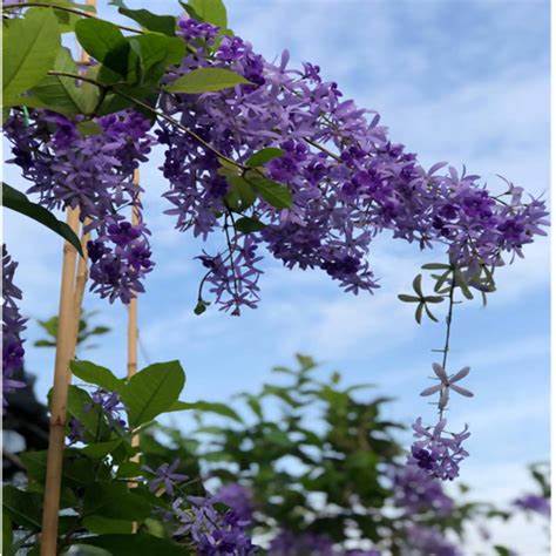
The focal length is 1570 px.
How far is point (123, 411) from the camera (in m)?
1.29
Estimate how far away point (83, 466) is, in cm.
125.2
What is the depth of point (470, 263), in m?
1.25
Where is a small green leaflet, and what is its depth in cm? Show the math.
Location: (205, 81)
Endpoints: (164, 87), (249, 81)
Size in pixels = sqrt((249 - 164)^2 + (87 - 81)^2) = 85 px
True size: about 6.0 cm
Distance = focal length * true size / size in pixels = 1570 * 6.0 / 85 = 110.8 cm
